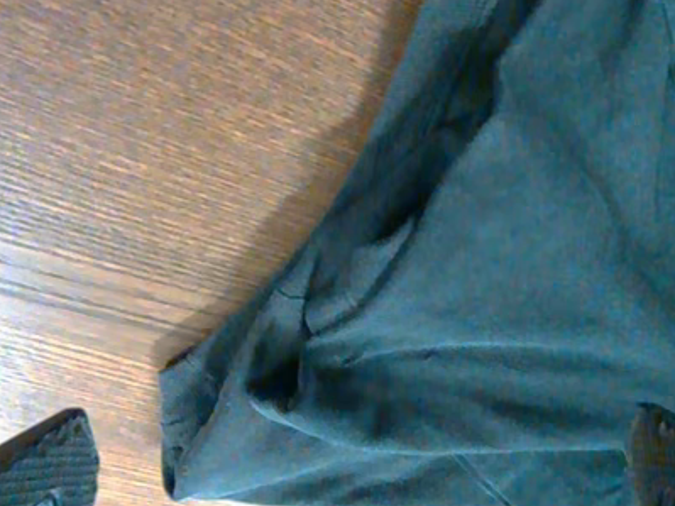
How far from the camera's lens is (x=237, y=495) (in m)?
0.229

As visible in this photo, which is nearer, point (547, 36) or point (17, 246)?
point (547, 36)

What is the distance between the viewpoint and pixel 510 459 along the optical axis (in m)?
0.232

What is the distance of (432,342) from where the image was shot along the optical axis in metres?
0.199

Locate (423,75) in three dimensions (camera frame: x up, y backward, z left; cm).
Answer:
(5.9, -18.0, -2.9)

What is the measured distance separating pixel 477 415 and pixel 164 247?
134 millimetres

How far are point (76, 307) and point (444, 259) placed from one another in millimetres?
132

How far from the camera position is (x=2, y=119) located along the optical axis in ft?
0.588

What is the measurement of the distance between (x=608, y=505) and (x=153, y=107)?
0.256m

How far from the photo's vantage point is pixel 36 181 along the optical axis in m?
0.187

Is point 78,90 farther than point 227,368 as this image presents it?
No

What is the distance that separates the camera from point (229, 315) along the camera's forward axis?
0.691ft

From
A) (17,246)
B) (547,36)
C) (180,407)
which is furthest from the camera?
(180,407)

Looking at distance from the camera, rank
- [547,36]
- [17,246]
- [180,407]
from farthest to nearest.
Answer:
1. [180,407]
2. [17,246]
3. [547,36]

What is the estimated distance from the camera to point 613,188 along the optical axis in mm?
193

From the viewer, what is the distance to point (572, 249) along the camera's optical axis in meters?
0.190

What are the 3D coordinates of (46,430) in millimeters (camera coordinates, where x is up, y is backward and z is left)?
(-27, -85, 44)

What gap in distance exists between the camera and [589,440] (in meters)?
0.221

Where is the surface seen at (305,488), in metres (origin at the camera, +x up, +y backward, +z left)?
(-0.099, -0.233, 0.013)

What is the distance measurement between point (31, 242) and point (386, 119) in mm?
129

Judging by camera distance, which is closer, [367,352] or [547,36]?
[547,36]

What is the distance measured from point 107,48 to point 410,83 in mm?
97

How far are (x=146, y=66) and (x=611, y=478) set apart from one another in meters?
0.255
